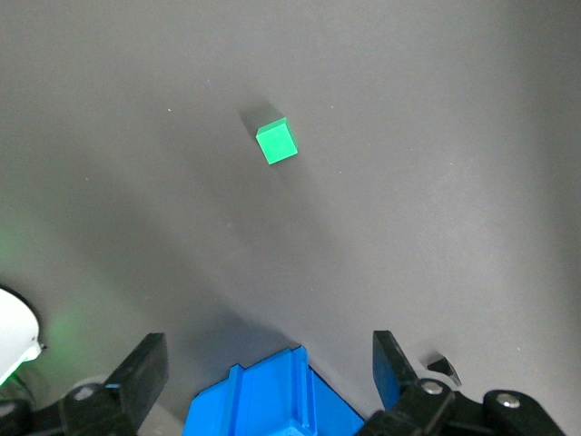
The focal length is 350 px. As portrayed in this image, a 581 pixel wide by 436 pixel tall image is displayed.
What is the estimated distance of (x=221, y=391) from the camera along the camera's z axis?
584 mm

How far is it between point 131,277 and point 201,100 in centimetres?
27.9

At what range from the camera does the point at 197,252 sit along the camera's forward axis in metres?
0.49

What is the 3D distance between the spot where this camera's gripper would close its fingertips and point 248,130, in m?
0.30

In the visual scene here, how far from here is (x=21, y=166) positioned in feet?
1.41

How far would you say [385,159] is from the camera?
16.79 inches

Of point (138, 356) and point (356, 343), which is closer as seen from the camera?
point (138, 356)

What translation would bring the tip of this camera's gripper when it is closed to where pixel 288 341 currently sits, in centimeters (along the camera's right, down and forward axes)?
(0.2, 13.1, 40.7)

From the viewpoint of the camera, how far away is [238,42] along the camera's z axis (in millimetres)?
366

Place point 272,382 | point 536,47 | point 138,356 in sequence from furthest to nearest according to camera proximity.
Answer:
point 272,382
point 536,47
point 138,356

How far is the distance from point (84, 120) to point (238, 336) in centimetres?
37.5

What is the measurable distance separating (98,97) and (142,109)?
50 mm

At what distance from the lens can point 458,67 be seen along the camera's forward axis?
37.7 centimetres

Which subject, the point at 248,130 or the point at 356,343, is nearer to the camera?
the point at 248,130

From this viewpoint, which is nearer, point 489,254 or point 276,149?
point 276,149

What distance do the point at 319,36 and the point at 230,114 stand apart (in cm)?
12.7

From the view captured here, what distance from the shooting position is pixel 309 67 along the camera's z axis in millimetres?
378

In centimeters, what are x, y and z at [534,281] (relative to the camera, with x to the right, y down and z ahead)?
(35.6, 8.7, 51.5)

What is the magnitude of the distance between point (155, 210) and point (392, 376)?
1.331ft

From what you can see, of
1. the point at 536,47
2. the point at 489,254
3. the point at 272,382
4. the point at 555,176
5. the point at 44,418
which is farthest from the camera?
the point at 272,382

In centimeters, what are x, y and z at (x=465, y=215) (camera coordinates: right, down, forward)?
(22.8, -0.8, 46.4)

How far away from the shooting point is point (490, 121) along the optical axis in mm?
404

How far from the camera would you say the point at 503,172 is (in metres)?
0.43

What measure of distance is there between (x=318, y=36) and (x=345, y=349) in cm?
46.1

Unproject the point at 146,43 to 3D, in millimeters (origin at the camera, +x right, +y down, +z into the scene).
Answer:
(-154, -187, 366)

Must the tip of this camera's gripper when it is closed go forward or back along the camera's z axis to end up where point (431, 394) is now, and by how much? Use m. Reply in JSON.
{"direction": "back", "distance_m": 0.063}

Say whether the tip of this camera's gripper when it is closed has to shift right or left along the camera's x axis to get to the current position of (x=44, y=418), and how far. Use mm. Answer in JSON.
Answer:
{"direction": "left", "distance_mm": 62}
